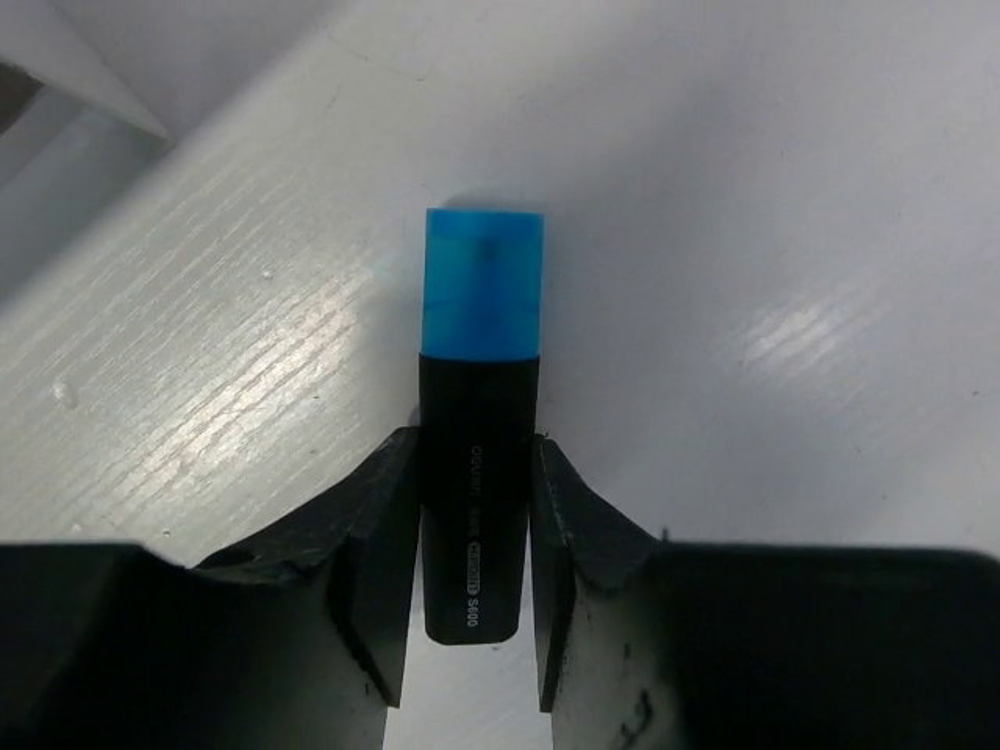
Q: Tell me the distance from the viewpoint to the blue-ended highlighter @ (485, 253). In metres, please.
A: Depth: 0.127 metres.
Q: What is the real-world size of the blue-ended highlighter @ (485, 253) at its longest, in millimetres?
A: close to 100 millimetres
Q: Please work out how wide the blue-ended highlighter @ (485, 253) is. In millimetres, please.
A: Somewhere near 25 millimetres.
